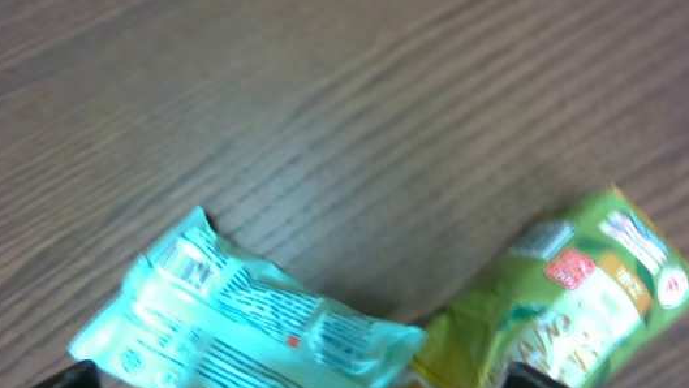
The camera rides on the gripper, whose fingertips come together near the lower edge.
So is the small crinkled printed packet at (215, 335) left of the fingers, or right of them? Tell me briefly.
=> Left!
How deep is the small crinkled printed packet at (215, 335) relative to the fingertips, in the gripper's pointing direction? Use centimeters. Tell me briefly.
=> That'd be 7.0 centimetres.
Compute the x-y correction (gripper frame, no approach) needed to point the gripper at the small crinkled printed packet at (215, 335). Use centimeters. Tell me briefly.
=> Go 3.5 centimetres to the left and 4.2 centimetres down.
